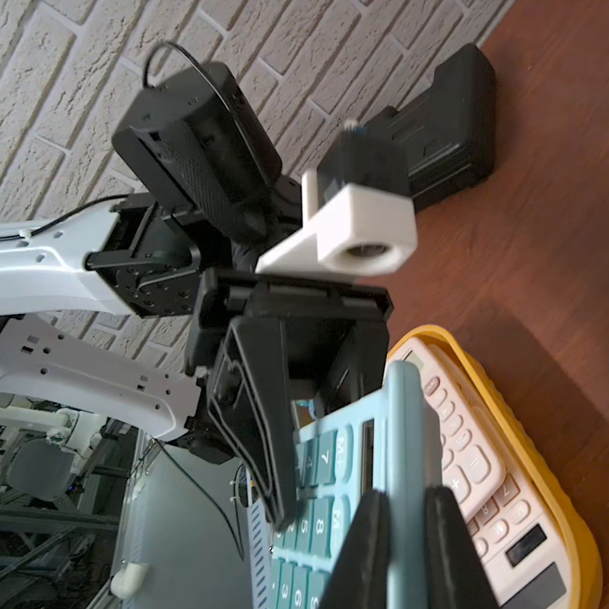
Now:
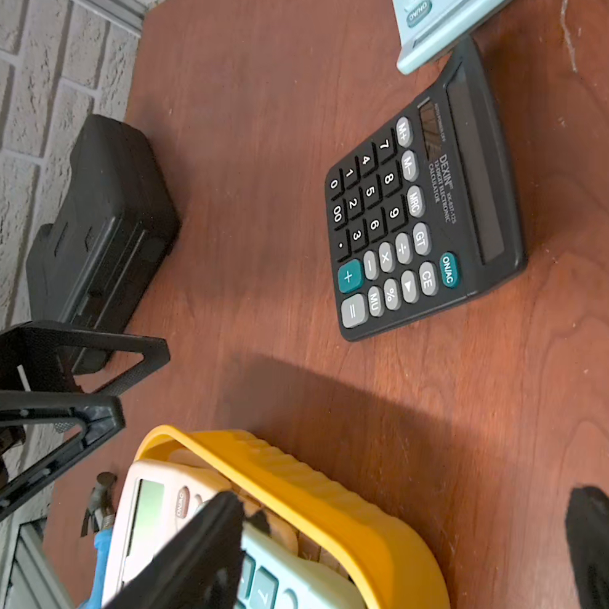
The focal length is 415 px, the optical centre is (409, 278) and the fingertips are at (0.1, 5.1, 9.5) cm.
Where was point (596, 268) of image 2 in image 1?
out of view
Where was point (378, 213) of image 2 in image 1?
out of view
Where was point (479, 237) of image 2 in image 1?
out of view
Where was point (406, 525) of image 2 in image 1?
[590, 532]
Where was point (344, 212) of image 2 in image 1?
out of view
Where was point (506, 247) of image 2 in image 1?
out of view
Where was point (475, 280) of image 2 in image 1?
out of view
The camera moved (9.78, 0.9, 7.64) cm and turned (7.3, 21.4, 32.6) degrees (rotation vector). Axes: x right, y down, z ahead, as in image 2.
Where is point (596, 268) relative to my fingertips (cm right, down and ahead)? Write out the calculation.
Match in image 1: out of view, so can't triangulate
Depth by eye: about 19.6 cm
Right of the camera = (x - centre x) * depth / focal length = (596 - 409) * 19.6 / 415 = 8.8 cm
Down from the camera = (y - centre y) * depth / focal length = (268 - 278) * 19.6 / 415 = -0.5 cm
Offset = (right, down, depth) - fingertips = (8.8, -0.5, 19.6) - (0.1, 5.1, 9.5) = (8.7, -5.6, 10.1) cm
Would closing now pinch that exact spot? no
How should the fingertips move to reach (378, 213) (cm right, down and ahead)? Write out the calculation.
Match in image 1: out of view, so can't triangulate
Depth by eye: about 25.2 cm
Right of the camera: about -1.9 cm
Down from the camera: about -3.6 cm
Offset = (right, down, depth) - fingertips = (-1.9, -3.6, 25.2) - (0.1, 5.1, 9.5) = (-2.0, -8.7, 15.7) cm
Would closing now pinch that exact spot? no
